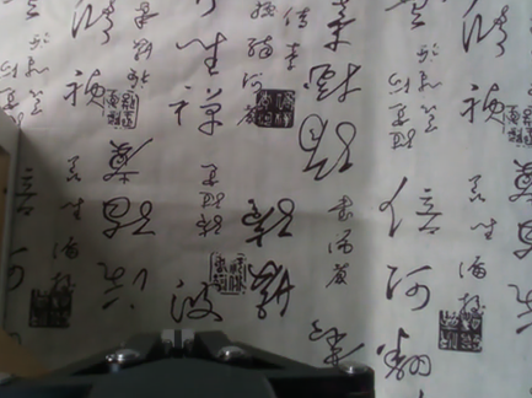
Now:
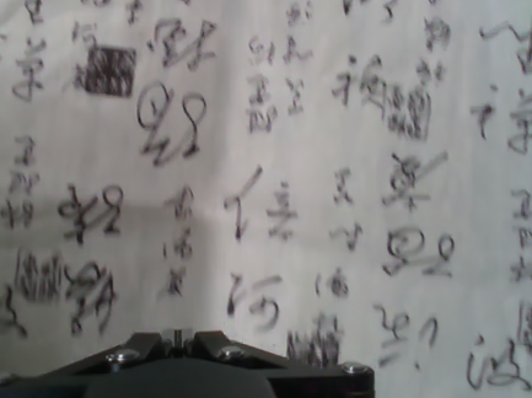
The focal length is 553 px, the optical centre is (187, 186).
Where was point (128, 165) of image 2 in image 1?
[294, 181]
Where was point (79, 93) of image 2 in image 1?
[250, 127]
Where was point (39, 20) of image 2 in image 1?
[216, 72]
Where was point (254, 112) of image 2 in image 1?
[397, 132]
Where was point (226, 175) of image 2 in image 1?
[376, 184]
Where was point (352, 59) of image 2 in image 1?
[474, 86]
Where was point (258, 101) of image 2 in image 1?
[399, 123]
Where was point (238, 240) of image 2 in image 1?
[392, 237]
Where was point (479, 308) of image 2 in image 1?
out of view
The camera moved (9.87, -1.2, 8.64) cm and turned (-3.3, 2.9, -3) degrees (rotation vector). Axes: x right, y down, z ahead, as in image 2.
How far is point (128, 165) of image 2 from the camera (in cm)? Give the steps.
In image 1: (294, 181)
Lens distortion: small
Corrected for the turn = (294, 181) rotated by (3.3, -2.9, 3) degrees = (266, 154)
Shift in x = 266 - 128 = 138 px
Pixels from centre = 266 - 187 = 79 px
Depth = (focal length * move right - pixels from centre * move ahead) / shift = (553 * 9.87 - 79 * 8.64) / 138 = (5458.11 - 682.56) / 138 = 4775.55 / 138 = 34.6 cm
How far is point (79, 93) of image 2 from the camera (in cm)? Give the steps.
In image 1: (250, 127)
Lens distortion: small
Corrected for the turn = (250, 127) rotated by (3.3, -2.9, 3) degrees = (226, 98)
Shift in x = 226 - 79 = 147 px
Pixels from centre = 226 - 187 = 39 px
Depth = (focal length * move right - pixels from centre * move ahead) / shift = (553 * 9.87 - 39 * 8.64) / 147 = (5458.11 - 336.96) / 147 = 5121.15 / 147 = 34.8 cm
